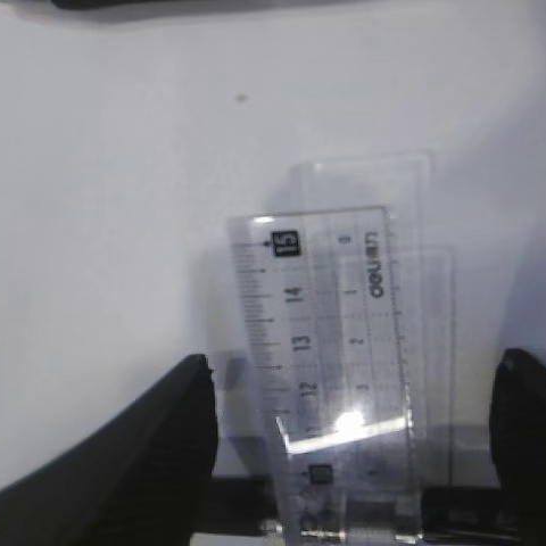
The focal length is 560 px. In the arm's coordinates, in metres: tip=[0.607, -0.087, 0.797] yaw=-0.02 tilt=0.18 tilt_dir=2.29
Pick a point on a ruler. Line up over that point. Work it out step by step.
Ruler: pixel (316, 272)
Going straight down, the gripper lands at: (350, 368)
Gap right in the image ≈ -0.005 m
Gap up in the image ≈ 0.027 m
Image right, in the arm's axes = (cos(yaw), sin(yaw)) = (cos(-0.02), sin(-0.02)) = (1.000, -0.020)
Image up, in the arm's axes = (-sin(yaw), cos(yaw)) = (0.020, 1.000)
Move = gap right × image right + gap up × image up = -0.005 × (1.000, -0.020) + 0.027 × (0.020, 1.000) = (-0.004, 0.027) m
Goal = tip + move = (0.607, -0.087) + (-0.004, 0.027) = (0.603, -0.060) m
Length of the move = √((-0.004)² + 0.027²) = 0.027 m
Lined up already (within 0.02 m)? 0.027 ≥ 0.02, so no
